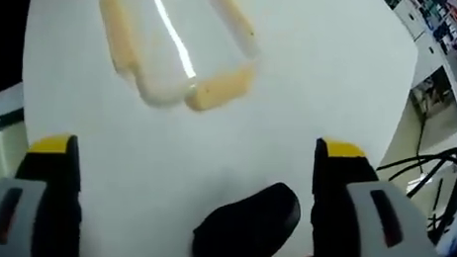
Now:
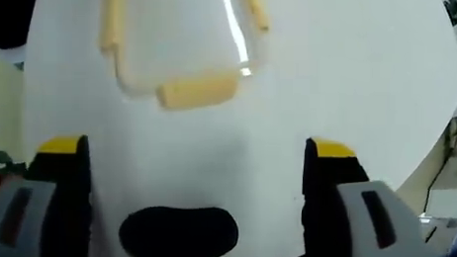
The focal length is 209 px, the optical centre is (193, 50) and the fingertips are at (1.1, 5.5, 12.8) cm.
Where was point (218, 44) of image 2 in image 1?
[222, 51]
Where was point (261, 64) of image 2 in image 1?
[259, 62]
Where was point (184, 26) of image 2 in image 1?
[190, 39]
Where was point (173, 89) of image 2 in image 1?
[205, 90]
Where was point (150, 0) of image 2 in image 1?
[153, 21]
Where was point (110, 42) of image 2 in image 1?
[127, 62]
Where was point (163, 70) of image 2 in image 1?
[186, 79]
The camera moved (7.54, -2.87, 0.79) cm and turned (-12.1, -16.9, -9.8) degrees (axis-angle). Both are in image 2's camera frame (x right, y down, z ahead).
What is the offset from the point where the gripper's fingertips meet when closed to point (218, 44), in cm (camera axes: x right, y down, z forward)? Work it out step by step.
In image 1: (222, 51)
Lens distortion: small
Corrected for the turn = (222, 51) rotated by (12.1, 16.9, 9.8) degrees = (294, 15)
Shift in x = 294 - 218 = 76 px
Pixels from centre = 294 - 193 = 101 px
Depth = (focal length * move right - pixels from centre * move ahead) / shift = (209 * 7.54 - 101 * 0.79) / 76 = (1575.86 - 79.79) / 76 = 1496.07 / 76 = 19.7 cm
Right of the camera = (x - centre x) * depth / focal length = (218 - 193) * 19.7 / 209 = 2.4 cm
Down from the camera = (y - centre y) * depth / focal length = (44 - 50) * 19.7 / 209 = -0.6 cm
From the fingertips = (right, down, depth) - fingertips = (2.4, -0.6, 19.7) - (1.1, 5.5, 12.8) = (1.3, -6.1, 6.9) cm
Between the fingers? no
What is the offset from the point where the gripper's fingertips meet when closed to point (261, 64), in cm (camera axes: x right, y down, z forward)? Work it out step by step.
In image 1: (259, 62)
Lens distortion: small
Corrected for the turn = (259, 62) rotated by (12.1, 16.9, 9.8) degrees = (337, 35)
Shift in x = 337 - 261 = 76 px
Pixels from centre = 337 - 193 = 144 px
Depth = (focal length * move right - pixels from centre * move ahead) / shift = (209 * 7.54 - 144 * 0.79) / 76 = (1575.86 - 113.76) / 76 = 1462.1 / 76 = 19.2 cm
Right of the camera ~ 6.5 cm
Down from the camera ~ 1.4 cm
From the fingertips = (right, down, depth) - fingertips = (6.5, 1.4, 19.2) - (1.1, 5.5, 12.8) = (5.4, -4.1, 6.4) cm
Between the fingers? no
